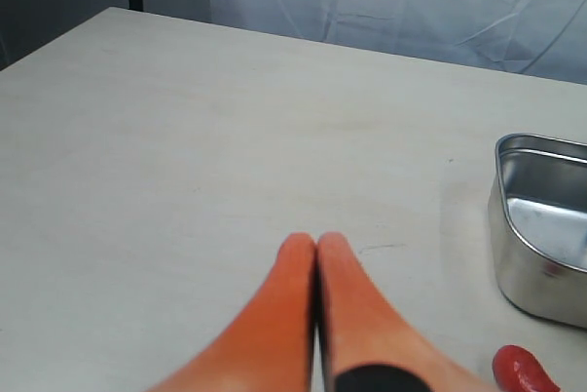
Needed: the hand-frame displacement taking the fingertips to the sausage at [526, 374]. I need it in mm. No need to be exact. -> 117 millimeters to the right, 140 millimeters down, 103 millimeters forward
